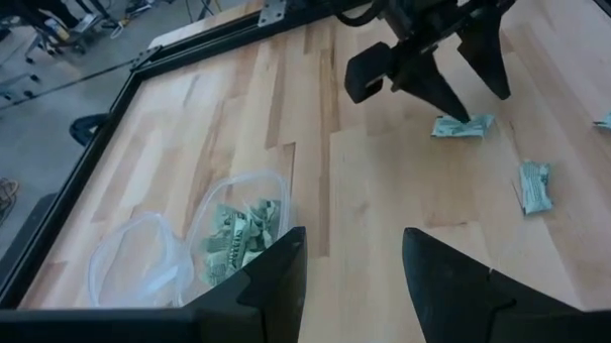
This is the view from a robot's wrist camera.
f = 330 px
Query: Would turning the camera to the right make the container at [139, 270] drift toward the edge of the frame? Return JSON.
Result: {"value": "yes"}
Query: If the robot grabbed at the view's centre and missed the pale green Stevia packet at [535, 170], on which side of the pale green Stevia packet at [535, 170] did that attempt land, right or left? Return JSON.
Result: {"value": "left"}
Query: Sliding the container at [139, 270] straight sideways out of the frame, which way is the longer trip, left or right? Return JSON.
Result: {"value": "right"}
